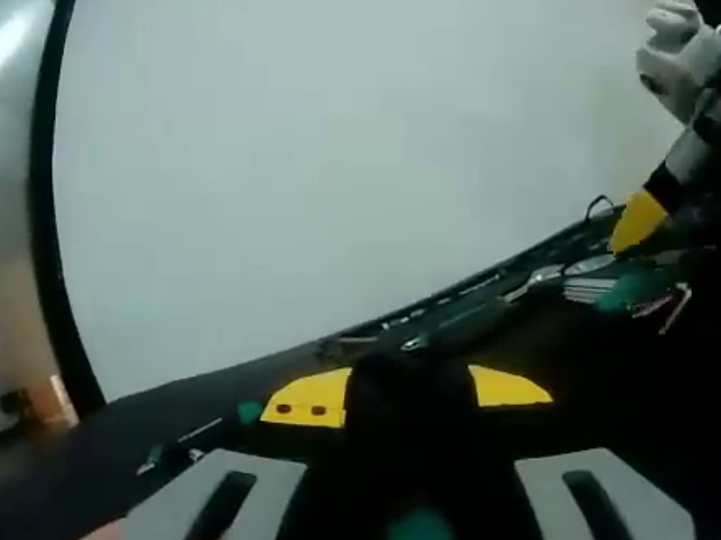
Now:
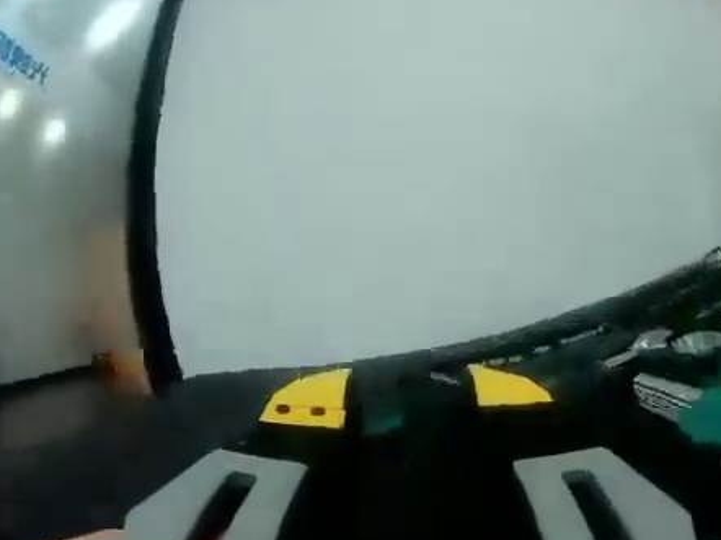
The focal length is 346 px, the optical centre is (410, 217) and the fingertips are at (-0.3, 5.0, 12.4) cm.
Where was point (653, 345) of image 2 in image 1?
[547, 276]
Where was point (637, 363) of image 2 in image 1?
[535, 292]
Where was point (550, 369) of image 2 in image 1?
[455, 314]
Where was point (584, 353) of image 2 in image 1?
[486, 296]
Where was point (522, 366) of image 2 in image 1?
[428, 316]
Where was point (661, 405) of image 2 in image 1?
[583, 295]
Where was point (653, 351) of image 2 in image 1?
[547, 281]
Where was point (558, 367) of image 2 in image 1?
[462, 311]
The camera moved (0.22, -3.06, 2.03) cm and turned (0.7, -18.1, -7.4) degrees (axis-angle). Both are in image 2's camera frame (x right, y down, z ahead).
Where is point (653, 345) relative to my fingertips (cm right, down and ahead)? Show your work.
Same point in image 1: (547, 276)
Lens distortion: too large to triangulate
Depth by eye: about 24.3 cm
Right of the camera: about 22.2 cm
Down from the camera: about 11.7 cm
From the fingertips = (right, down, depth) - fingertips = (22.2, 11.7, 24.3) - (-0.3, 5.0, 12.4) = (22.5, 6.7, 11.9) cm
Would the fingertips close on that exact spot? no
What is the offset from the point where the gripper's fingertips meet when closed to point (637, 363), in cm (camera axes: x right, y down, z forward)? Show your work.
Same point in image 1: (535, 292)
Lens distortion: too large to triangulate
Depth by eye: about 22.1 cm
Right of the camera: about 18.7 cm
Down from the camera: about 12.0 cm
From the fingertips = (right, down, depth) - fingertips = (18.7, 12.0, 22.1) - (-0.3, 5.0, 12.4) = (19.0, 7.0, 9.7) cm
Would the fingertips close on that exact spot? no
